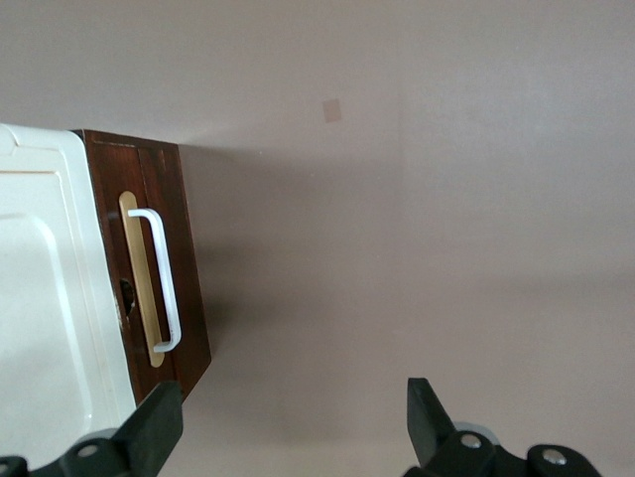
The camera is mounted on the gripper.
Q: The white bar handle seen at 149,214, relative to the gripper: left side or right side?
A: left
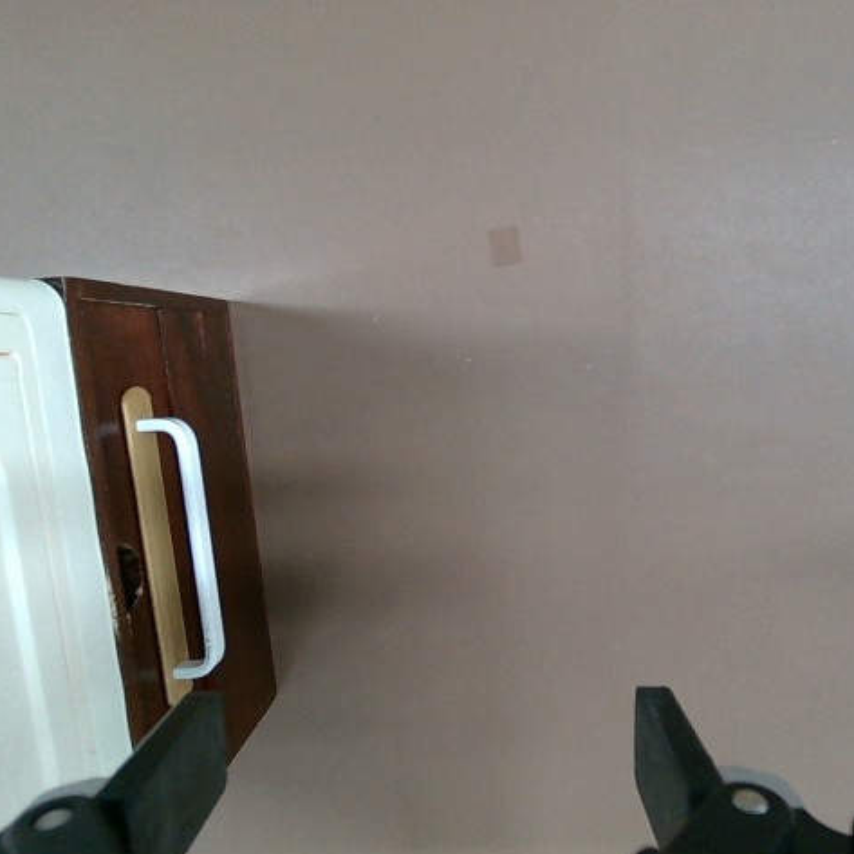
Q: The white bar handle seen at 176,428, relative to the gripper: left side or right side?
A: left
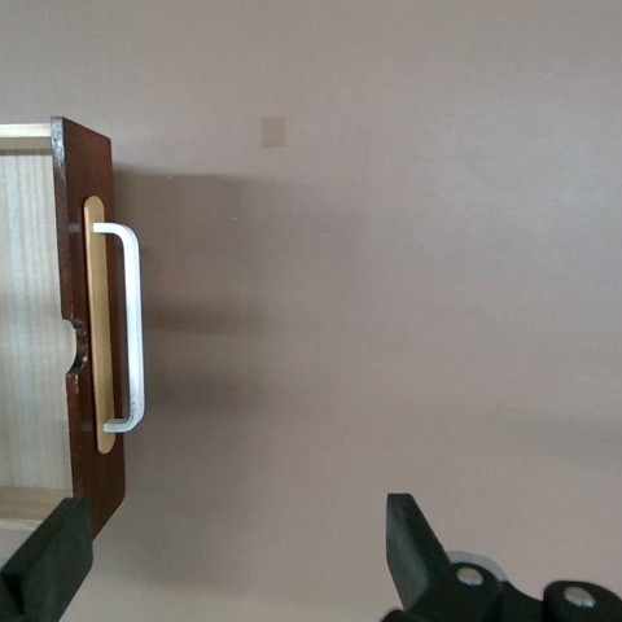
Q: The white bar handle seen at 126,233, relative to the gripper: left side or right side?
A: left
